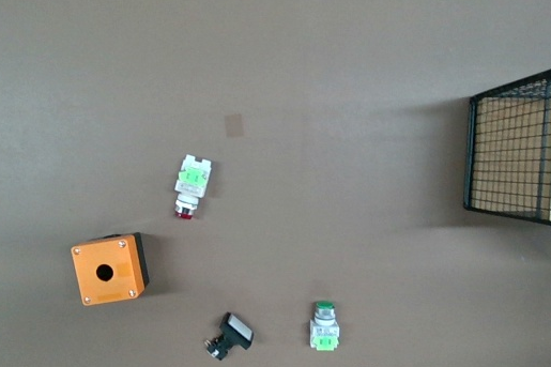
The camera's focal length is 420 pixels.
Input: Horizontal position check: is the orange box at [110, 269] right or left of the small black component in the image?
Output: left
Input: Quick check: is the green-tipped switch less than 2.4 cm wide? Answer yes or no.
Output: no
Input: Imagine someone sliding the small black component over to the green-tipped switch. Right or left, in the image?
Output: right
